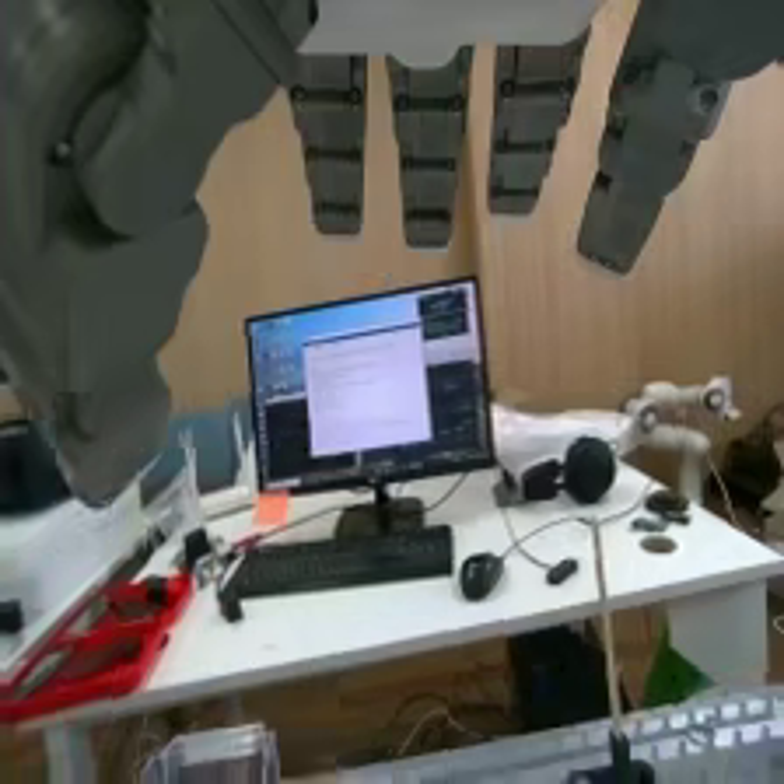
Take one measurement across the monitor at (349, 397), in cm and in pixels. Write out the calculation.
Physical size ~ 52.1 cm
Opposite edges: (255, 408), (485, 383)
Apparent size = sqrt((485 - 255)**2 + (408 - 383)**2) = 231 px
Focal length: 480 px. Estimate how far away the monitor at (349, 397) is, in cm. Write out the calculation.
Distance from the camera = focal length * physical size / apparent size = 480 * 52.1 / 231 = 108.3 cm
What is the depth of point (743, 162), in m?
2.659
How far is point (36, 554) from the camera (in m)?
0.928
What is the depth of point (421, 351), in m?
1.073
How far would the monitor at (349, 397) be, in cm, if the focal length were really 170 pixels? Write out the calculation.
Distance from the camera = focal length * physical size / apparent size = 170 * 52.1 / 231 = 38.3 cm
